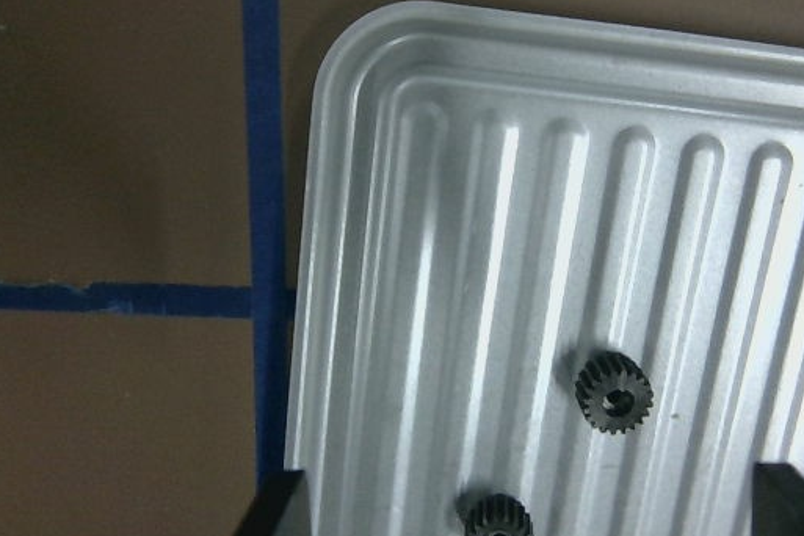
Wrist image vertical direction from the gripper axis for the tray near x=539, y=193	up
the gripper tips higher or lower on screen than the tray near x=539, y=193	lower
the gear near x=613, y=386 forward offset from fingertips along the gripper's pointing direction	5.3 centimetres
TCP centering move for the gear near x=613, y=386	2.9 centimetres right, 0.4 centimetres up
